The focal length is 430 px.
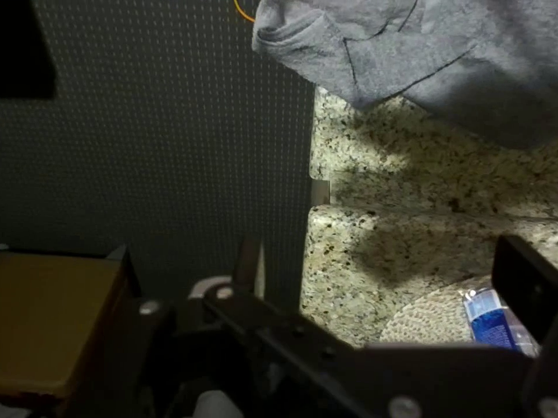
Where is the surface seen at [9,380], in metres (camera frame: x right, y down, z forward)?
(-0.895, 0.572, 1.469)

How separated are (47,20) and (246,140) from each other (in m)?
0.706

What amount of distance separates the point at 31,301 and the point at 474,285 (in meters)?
1.688

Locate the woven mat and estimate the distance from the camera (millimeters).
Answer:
(416, 319), 625 millimeters

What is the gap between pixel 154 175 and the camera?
1679 millimetres

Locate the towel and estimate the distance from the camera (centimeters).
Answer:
(427, 57), 44.3 centimeters

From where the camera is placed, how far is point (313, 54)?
0.433 m

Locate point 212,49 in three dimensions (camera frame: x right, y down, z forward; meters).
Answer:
(-0.208, -0.504, 1.354)

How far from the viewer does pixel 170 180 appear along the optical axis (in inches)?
66.49

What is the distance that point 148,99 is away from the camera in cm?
148.0

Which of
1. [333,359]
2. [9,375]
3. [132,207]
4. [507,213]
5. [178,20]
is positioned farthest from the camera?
[132,207]

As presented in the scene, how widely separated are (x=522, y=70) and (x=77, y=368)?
5.274 feet

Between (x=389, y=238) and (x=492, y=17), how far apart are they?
0.885 ft

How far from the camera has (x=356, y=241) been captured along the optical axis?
21.04 inches

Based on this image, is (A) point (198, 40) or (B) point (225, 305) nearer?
(B) point (225, 305)

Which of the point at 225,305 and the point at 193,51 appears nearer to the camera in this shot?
the point at 225,305

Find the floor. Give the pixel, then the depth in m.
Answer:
(177, 157), 1.615 m

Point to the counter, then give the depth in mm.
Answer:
[346, 133], 563 mm

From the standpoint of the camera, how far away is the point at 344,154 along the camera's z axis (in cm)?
58.6

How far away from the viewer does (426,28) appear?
0.434 meters

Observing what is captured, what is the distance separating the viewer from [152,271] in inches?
80.61

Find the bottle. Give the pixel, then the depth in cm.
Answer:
(496, 325), 53.0 cm
